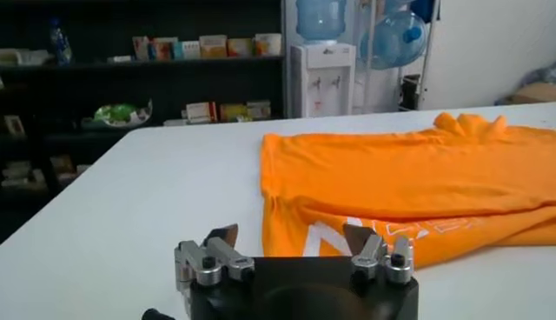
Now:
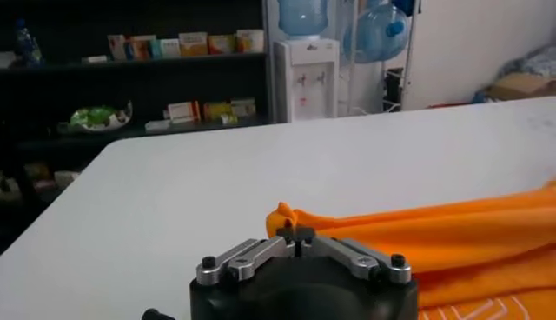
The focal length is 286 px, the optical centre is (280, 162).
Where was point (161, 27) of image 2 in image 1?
[182, 30]
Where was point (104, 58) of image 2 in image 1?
[129, 58]
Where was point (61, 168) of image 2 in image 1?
[83, 161]
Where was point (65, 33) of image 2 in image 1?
[94, 34]
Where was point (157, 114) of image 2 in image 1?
[176, 113]
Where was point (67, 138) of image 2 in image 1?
[90, 133]
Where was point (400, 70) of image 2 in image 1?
[417, 76]
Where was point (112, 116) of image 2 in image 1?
[133, 114]
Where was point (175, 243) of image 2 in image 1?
[187, 218]
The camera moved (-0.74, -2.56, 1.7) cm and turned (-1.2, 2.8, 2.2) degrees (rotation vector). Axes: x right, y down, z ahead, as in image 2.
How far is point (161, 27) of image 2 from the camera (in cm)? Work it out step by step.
In image 1: (182, 30)
Lens distortion: small
Without the rotation = (182, 30) rotated by (1.2, -2.8, -2.2) degrees = (160, 24)
Disparity in y = 24 - 27 = -3 px, too small to triangulate
Depth by eye ≈ 161.1 cm
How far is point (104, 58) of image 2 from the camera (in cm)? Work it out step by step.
In image 1: (129, 58)
Lens distortion: small
Without the rotation = (129, 58) rotated by (1.2, -2.8, -2.2) degrees = (105, 54)
Disparity in y = 54 - 58 = -4 px, too small to triangulate
Depth by eye ≈ 156.2 cm
